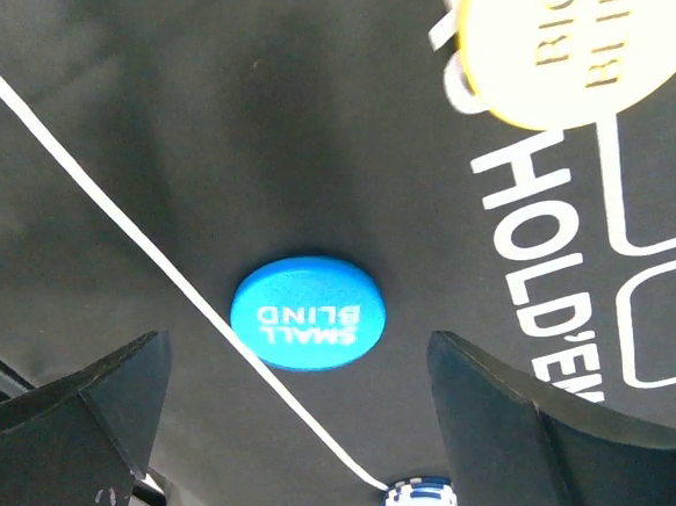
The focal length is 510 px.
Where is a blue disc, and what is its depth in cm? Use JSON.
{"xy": [309, 309], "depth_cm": 16.0}
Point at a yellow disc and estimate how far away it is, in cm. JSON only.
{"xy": [569, 53], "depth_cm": 10.6}
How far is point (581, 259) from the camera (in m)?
0.15
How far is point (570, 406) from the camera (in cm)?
8.5
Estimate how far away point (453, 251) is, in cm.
15.1
